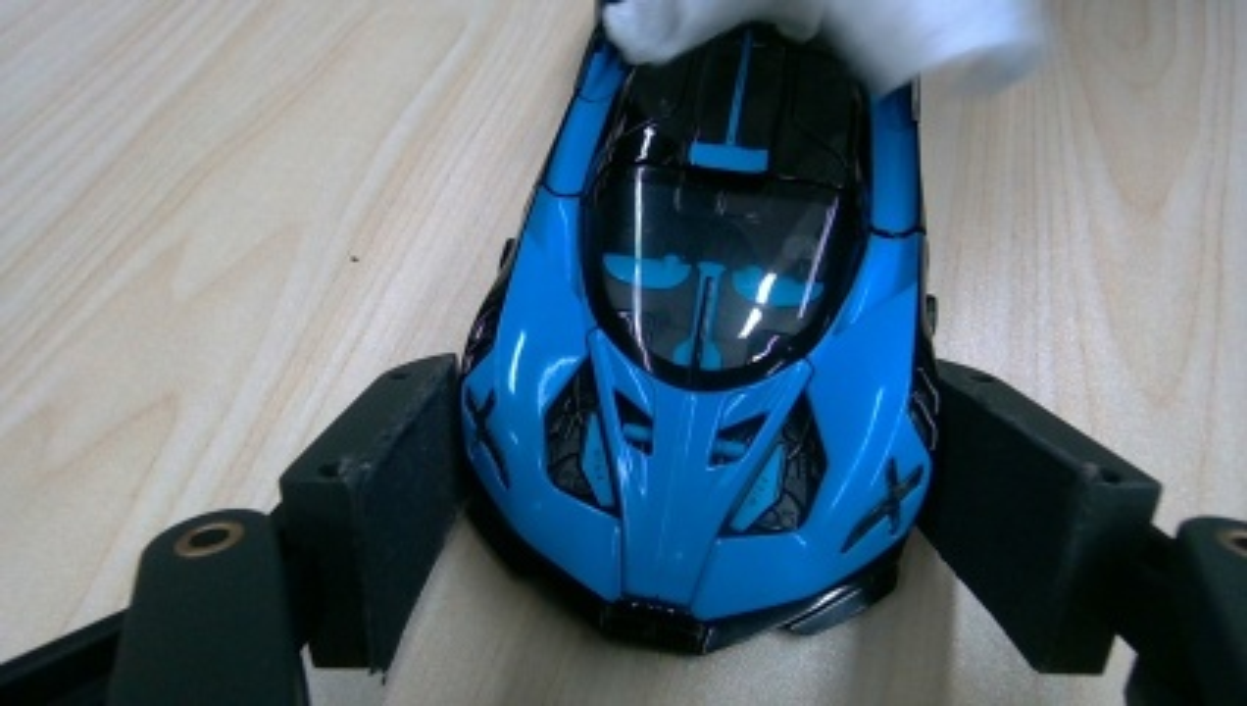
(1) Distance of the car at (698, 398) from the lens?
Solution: Approximately 8.0 cm.
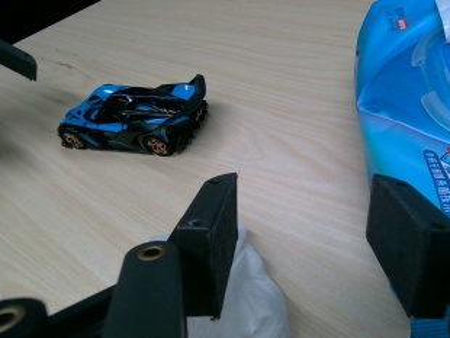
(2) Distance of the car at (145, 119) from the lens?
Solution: Approximately 25.3 cm.
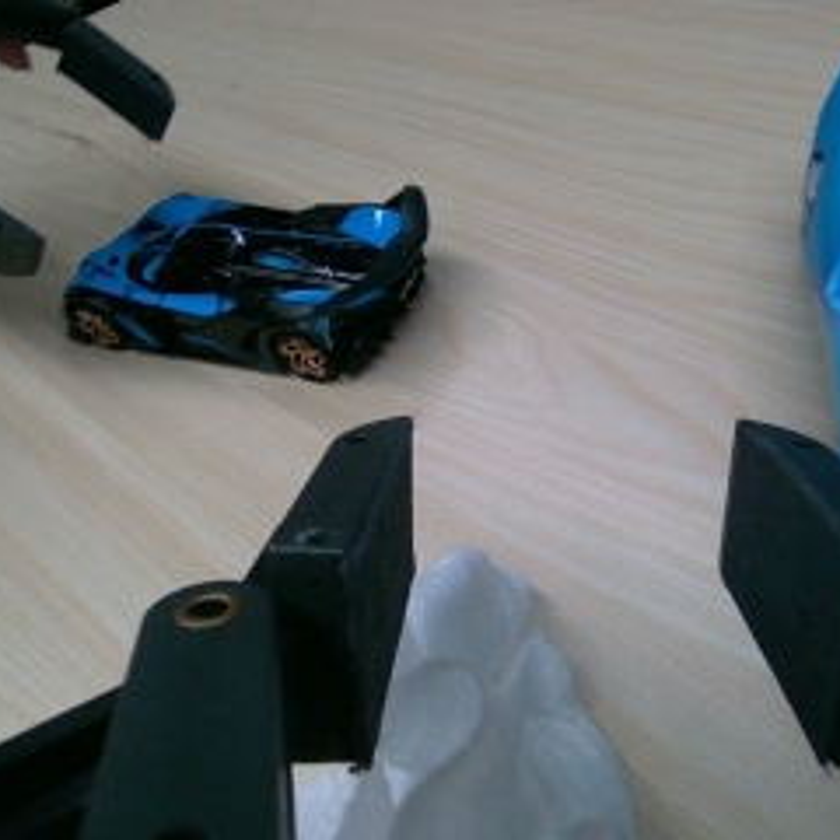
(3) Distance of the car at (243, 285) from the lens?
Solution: Approximately 25.5 cm.
